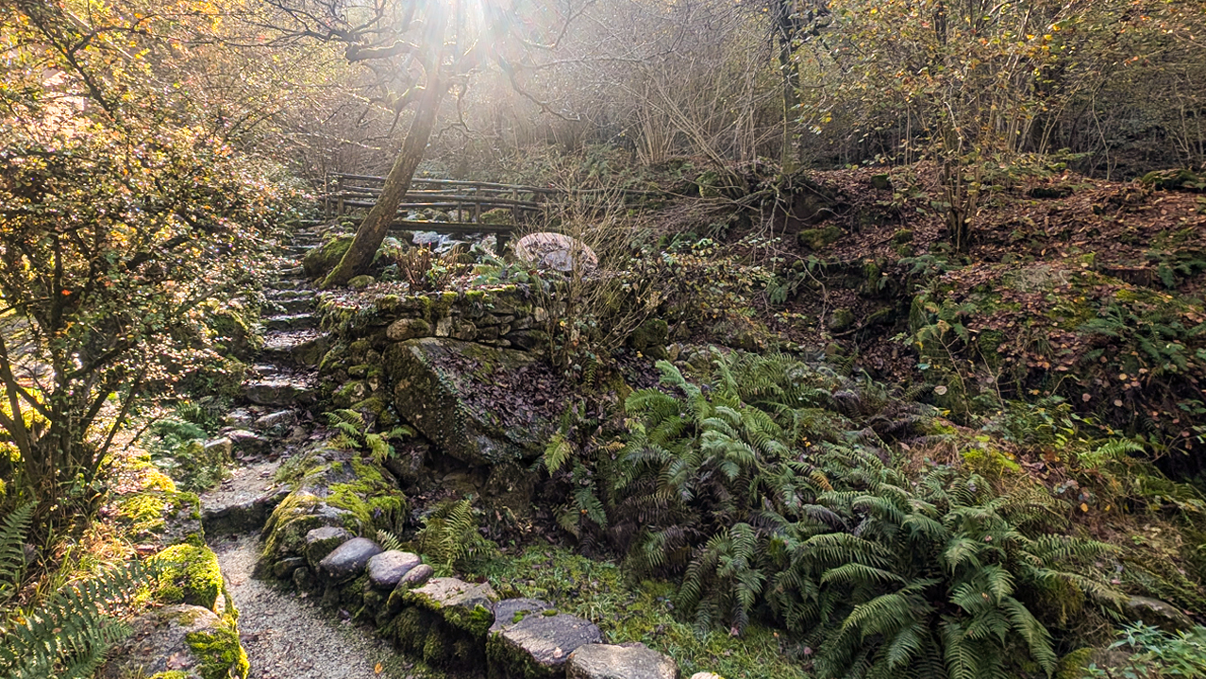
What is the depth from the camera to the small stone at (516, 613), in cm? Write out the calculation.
Opposite edges: (489, 627), (553, 605)
Real span across the line of sight ≈ 39.0 cm
Span in pixels = √((553 - 489)² + (627 - 605)²) = 68 px
Focal length ≈ 590 px
Depth = focal length · real span / span in pixels = 590 · 39.0 / 68 = 338.4 cm
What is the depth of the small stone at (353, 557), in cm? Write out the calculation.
Opposite edges: (323, 578), (372, 540)
Real span across the line of sight ≈ 39.1 cm
Span in pixels = √((372 - 323)² + (578 - 540)²) = 62 px
Depth = focal length · real span / span in pixels = 590 · 39.1 / 62 = 372.1 cm
